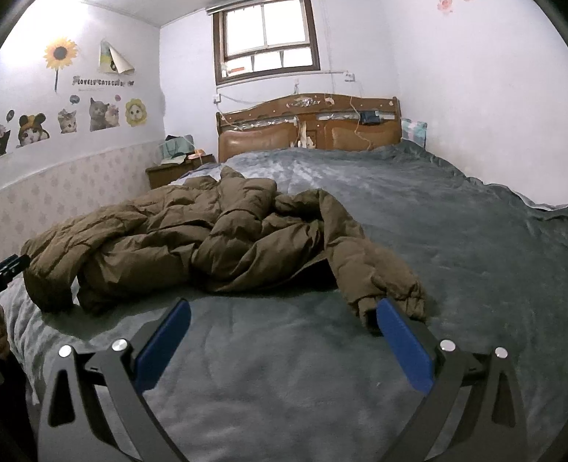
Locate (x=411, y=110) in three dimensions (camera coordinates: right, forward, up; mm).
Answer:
(1085, 1508, 1026)

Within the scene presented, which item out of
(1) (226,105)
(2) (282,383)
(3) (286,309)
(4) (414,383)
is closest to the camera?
(4) (414,383)

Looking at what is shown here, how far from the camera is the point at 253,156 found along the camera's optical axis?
1.673 metres

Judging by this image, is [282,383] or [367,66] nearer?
[282,383]

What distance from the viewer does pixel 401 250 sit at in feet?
1.315

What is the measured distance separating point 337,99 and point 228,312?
209.9cm

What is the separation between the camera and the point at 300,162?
148.5 cm

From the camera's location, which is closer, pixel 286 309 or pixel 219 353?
pixel 219 353

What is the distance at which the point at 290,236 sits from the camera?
36.4cm

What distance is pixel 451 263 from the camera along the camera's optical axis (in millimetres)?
333

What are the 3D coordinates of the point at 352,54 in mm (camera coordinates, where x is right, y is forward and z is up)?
(666, 1617, 1702)

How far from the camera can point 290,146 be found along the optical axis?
6.287ft

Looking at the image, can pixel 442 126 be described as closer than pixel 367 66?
Yes

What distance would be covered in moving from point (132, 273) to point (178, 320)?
0.265 metres

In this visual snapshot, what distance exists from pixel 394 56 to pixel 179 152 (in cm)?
240.5

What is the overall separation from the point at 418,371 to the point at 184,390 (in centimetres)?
22.0

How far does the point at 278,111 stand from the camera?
1956 mm

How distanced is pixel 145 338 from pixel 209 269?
0.853 feet

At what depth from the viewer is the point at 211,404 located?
162mm

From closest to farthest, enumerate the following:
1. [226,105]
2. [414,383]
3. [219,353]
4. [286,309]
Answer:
[414,383], [219,353], [286,309], [226,105]

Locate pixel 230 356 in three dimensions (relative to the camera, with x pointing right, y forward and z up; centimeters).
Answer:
(-6.0, 22.2, -14.1)

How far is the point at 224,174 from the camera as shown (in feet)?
2.144

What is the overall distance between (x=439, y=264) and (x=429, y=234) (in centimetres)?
13.4
